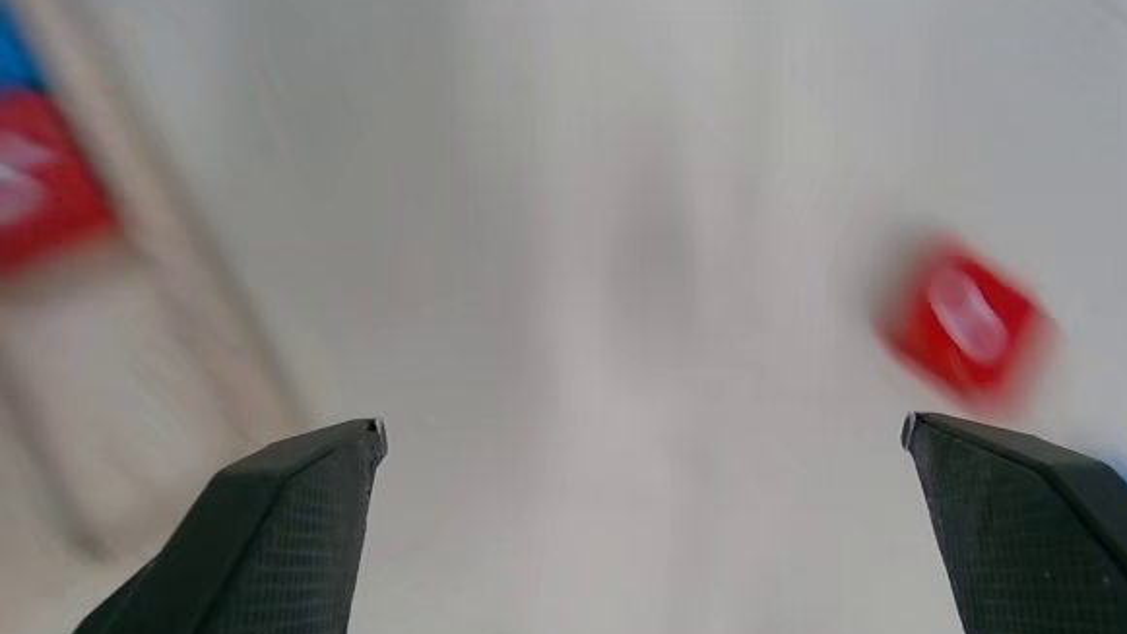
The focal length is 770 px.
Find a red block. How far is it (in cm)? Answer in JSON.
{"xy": [966, 326], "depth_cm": 18.8}
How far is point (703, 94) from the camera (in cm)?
20.3
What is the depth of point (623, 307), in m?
0.185
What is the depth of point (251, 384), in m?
0.168
